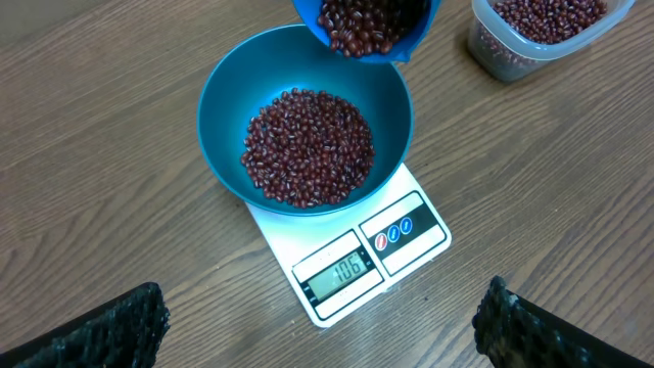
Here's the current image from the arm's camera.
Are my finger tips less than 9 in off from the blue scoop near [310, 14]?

yes

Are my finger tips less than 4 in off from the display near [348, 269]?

no

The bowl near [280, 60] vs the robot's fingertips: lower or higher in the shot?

higher

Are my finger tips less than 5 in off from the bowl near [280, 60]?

no

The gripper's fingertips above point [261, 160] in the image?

no

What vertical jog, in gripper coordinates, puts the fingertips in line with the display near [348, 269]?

down 5.2 in

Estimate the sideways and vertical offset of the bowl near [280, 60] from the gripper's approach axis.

left 1.8 in and up 1.6 in

